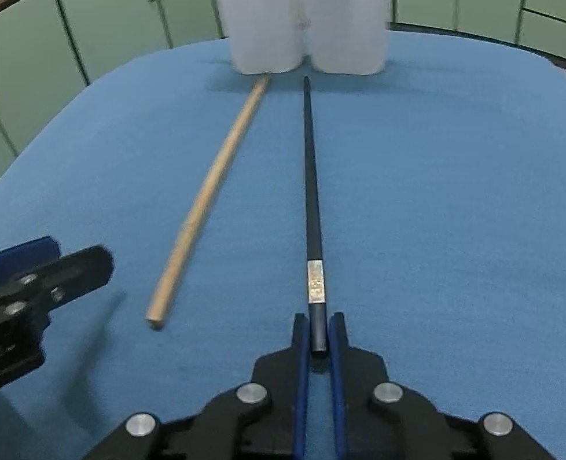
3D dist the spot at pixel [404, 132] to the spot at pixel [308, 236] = 11.0 centimeters
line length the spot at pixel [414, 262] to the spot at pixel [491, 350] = 5.2 centimeters
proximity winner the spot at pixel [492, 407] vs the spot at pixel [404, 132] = the spot at pixel [492, 407]
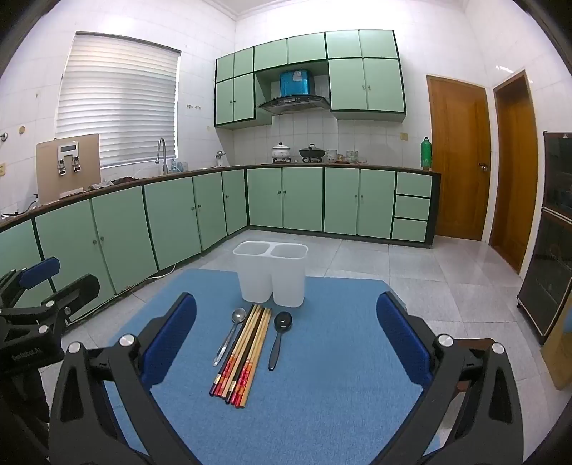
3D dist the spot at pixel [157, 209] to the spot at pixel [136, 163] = 68.9 centimeters
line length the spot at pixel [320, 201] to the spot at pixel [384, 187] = 66.5 centimeters
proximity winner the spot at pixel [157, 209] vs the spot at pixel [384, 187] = the spot at pixel [157, 209]
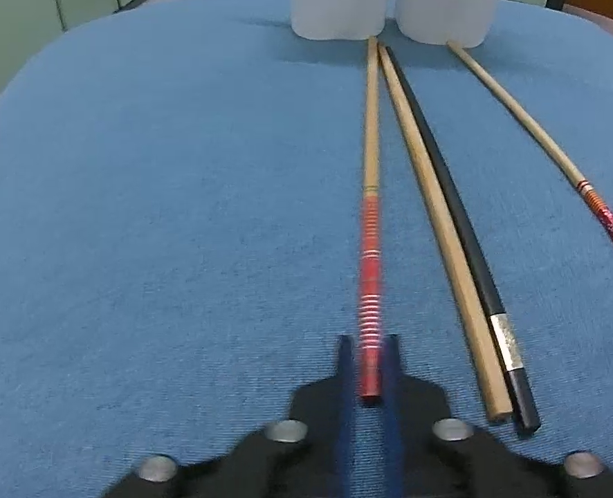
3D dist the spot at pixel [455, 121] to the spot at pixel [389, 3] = 14.9 centimeters
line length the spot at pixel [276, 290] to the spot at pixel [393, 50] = 19.2 centimeters
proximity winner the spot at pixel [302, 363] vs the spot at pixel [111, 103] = the spot at pixel [302, 363]
